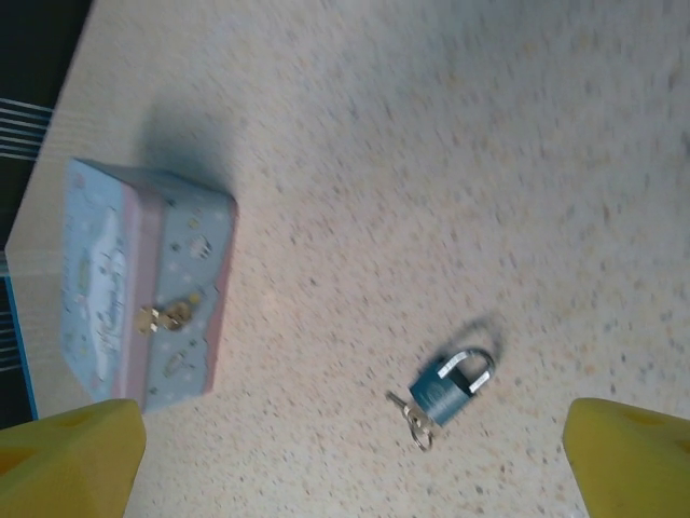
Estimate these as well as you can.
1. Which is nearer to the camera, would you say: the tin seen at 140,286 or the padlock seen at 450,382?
the padlock
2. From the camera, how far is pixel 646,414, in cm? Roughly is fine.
8 centimetres
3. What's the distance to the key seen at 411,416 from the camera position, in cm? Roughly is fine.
22 centimetres
